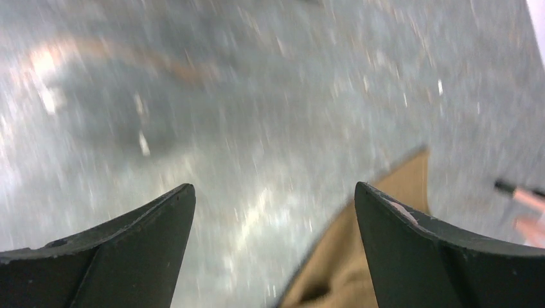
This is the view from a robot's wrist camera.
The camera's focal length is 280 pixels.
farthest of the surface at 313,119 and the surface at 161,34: surface at 313,119
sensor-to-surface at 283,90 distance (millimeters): 198
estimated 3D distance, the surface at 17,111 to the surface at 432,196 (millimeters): 400
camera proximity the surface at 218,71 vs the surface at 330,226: surface at 218,71
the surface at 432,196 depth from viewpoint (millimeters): 355
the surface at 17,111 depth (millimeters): 130
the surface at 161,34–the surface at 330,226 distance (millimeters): 214
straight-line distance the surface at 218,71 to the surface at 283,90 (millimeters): 49
